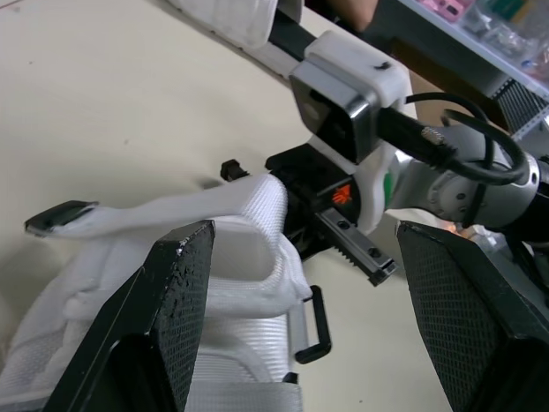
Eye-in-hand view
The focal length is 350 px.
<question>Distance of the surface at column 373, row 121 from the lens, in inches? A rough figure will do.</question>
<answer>6 in.</answer>
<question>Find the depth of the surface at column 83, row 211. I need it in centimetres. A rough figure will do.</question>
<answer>14 cm.</answer>
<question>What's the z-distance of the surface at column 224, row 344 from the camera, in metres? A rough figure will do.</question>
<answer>0.12 m.</answer>
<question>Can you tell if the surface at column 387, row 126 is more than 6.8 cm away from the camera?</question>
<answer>Yes.</answer>
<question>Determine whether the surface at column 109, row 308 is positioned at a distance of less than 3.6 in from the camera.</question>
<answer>Yes.</answer>
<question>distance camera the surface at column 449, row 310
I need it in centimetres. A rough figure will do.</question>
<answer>7 cm.</answer>
